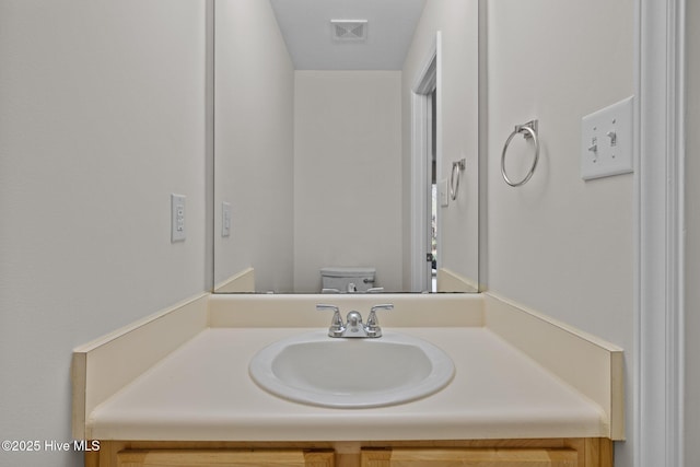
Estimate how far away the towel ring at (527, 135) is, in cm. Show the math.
Edge pixels: (518, 124), (518, 186)
Physical size ≈ 14.2 cm
Size in the image = 186 − 124 = 62 px
Focal length ≈ 470 px
Distance from the camera = focal length × physical size / size in the image = 470 × 14.2 / 62 = 107.6 cm
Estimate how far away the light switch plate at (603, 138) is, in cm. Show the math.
Edge pixels: (632, 97), (583, 179)
Physical size ≈ 15.4 cm
Size in the image = √((632 − 583)² + (179 − 97)²) = 96 px
Distance from the camera = focal length × physical size / size in the image = 470 × 15.4 / 96 = 75.4 cm
